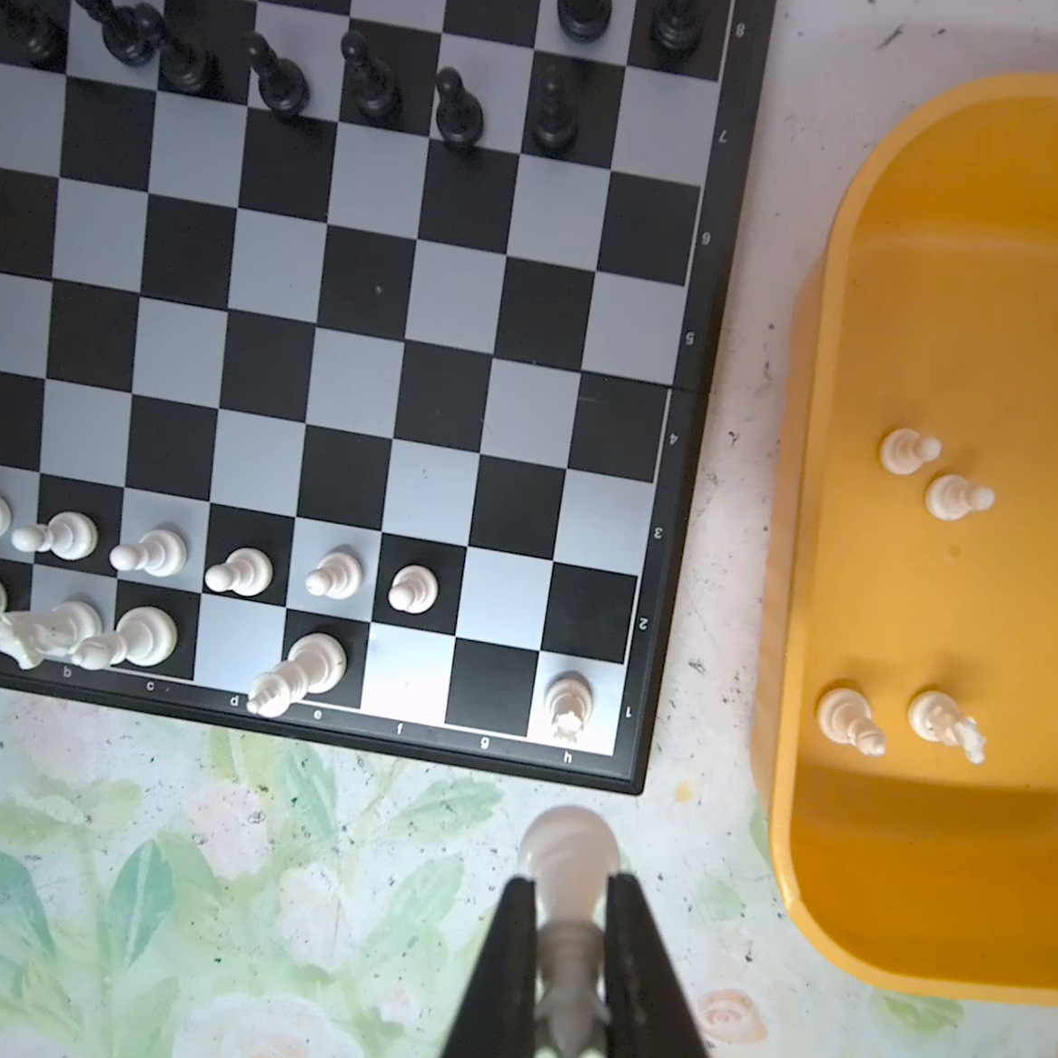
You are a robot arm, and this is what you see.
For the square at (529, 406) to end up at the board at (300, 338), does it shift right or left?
Left.
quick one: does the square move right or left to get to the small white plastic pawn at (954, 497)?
Right.
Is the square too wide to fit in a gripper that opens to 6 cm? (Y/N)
N.
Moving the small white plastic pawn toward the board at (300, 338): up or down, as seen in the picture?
Up.
